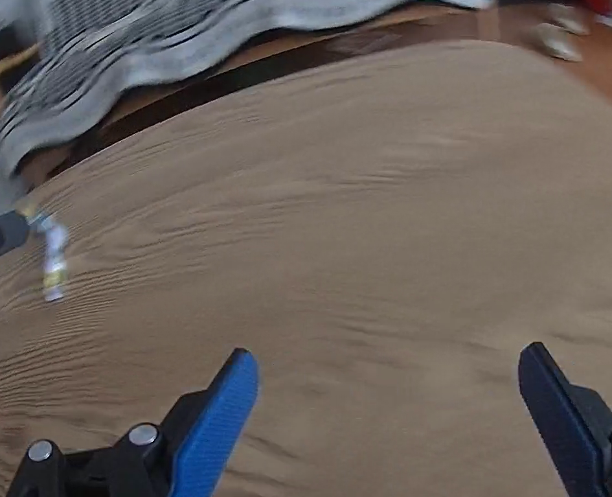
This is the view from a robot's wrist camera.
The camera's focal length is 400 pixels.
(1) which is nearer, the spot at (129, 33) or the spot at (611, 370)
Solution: spot at (611, 370)
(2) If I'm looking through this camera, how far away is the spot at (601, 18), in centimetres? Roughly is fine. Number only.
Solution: 129
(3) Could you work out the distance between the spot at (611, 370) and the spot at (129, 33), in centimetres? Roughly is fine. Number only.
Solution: 123
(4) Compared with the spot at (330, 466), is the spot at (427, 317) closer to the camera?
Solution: no
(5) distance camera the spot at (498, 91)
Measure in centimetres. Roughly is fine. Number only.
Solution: 31
